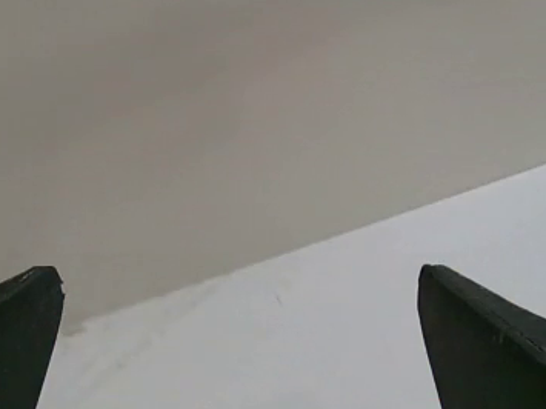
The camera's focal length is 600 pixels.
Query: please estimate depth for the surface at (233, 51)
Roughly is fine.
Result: It's 533 millimeters away.
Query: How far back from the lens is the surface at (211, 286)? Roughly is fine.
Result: 669 millimeters or so.
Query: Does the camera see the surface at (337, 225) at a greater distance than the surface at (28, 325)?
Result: Yes
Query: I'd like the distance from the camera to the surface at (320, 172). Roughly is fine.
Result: Roughly 624 millimeters.
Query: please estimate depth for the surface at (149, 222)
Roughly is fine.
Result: 623 millimeters or so.
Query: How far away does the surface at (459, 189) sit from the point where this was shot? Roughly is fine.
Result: It's 669 millimeters away.
